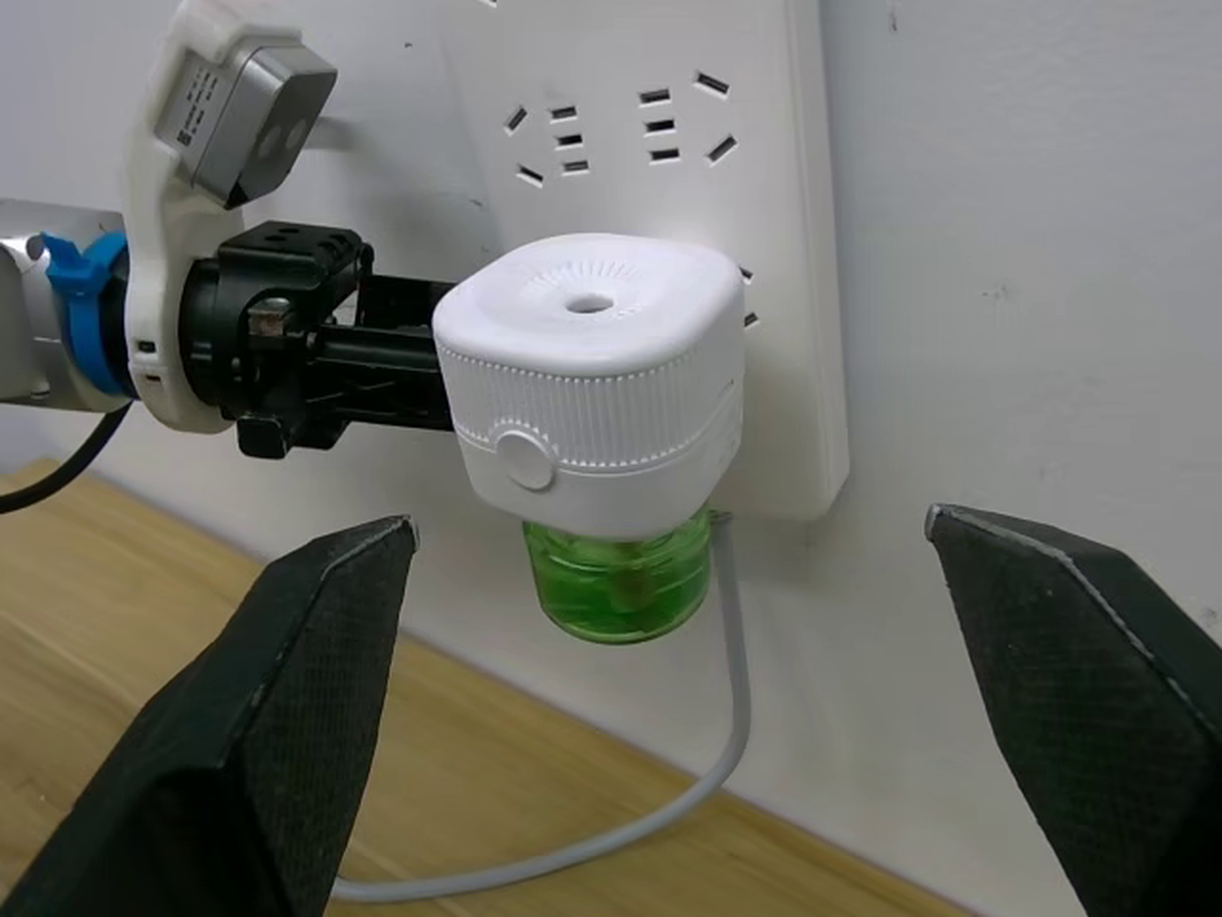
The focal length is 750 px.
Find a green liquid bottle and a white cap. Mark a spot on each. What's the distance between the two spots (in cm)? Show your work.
Green liquid bottle: at (608, 591), depth ~ 17.0 cm
White cap: at (592, 352), depth ~ 12.6 cm
Gap across the image ~ 4.9 cm
Depth gap = 17.0 - 12.6 = 4.4 cm
Distance = sqrt(gap across the image**2 + depth gap**2) = sqrt(4.9**2 + 4.4**2) = 6.6 cm
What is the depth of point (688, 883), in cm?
30.9
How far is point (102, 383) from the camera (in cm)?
20.5
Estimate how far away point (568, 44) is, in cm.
16.5
